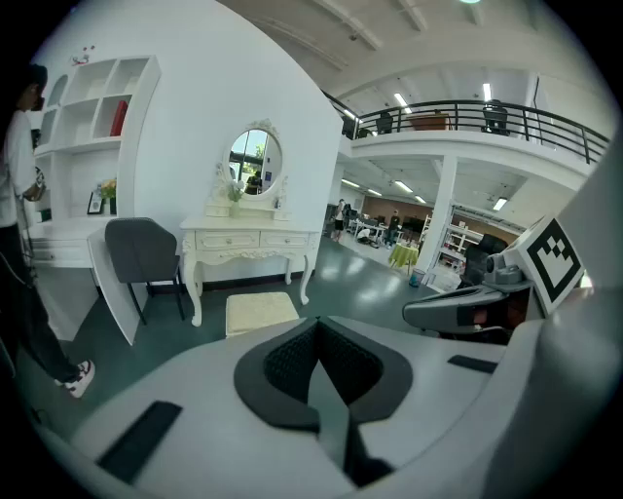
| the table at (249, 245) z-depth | 95 centimeters |
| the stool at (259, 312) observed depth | 69 centimeters |
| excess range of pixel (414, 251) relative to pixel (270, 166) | 215 centimeters |
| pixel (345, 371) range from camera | 8 centimeters |
